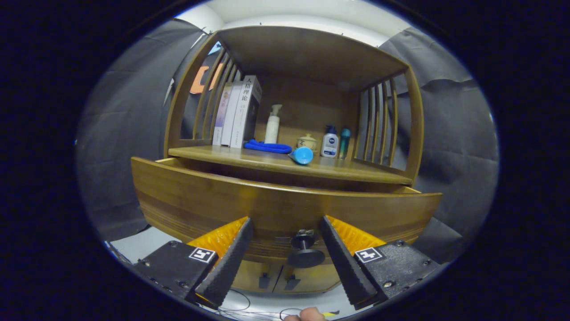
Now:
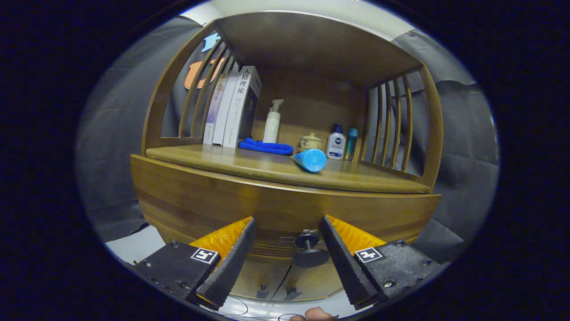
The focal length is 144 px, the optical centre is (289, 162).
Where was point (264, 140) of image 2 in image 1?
[266, 141]
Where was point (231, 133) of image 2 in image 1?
[237, 135]
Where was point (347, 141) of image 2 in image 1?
[340, 141]
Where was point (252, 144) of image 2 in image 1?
[255, 144]
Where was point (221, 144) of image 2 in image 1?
[228, 145]
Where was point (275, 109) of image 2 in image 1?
[275, 114]
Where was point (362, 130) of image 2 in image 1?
[355, 130]
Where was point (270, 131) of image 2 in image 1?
[271, 133]
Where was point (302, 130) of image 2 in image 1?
[299, 132]
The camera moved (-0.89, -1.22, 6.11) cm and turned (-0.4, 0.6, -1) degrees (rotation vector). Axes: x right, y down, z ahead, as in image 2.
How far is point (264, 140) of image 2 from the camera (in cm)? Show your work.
Match in image 1: (266, 141)
Lens distortion: small
With the camera's turn undone = (266, 141) rotated by (0.4, -0.6, 1) degrees = (265, 140)
Parallax in x = 265 - 264 = 1 px, too small to triangulate
Depth ≈ 44.3 cm
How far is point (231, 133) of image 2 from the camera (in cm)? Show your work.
Match in image 1: (237, 135)
Lens distortion: too large to triangulate
Depth ≈ 32.8 cm
